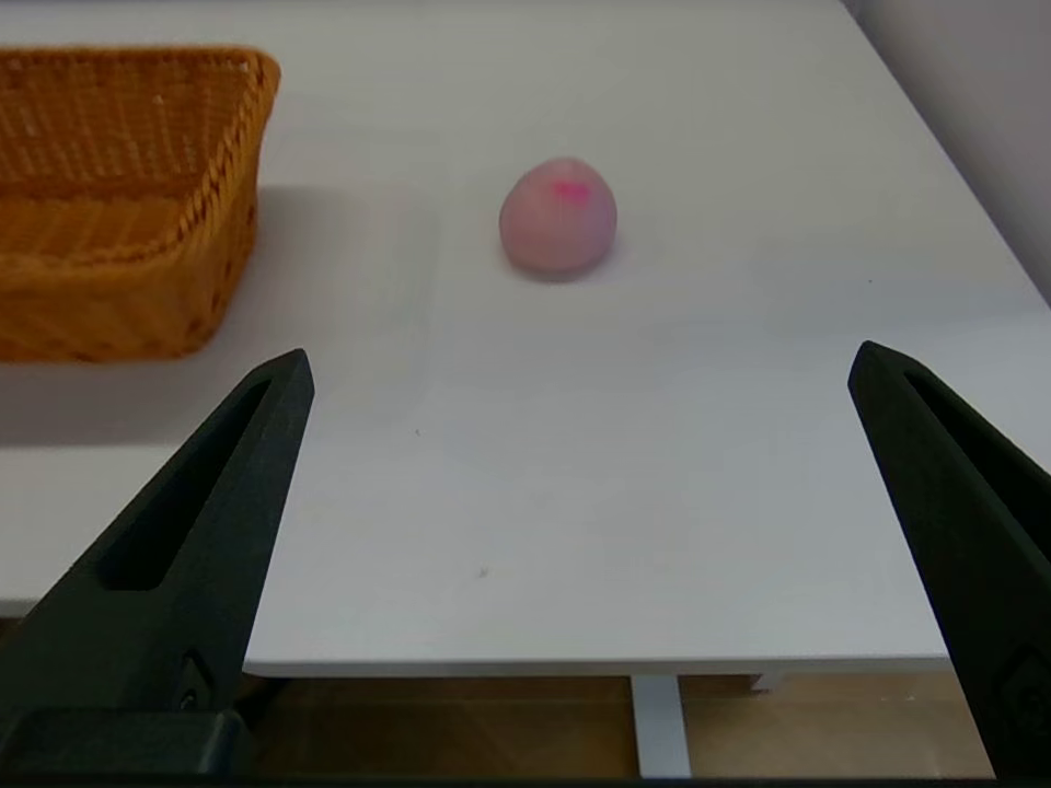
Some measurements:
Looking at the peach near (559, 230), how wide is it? Roughly 2.4 inches.
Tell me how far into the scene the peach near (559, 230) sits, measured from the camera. Roughly 14.1 inches.
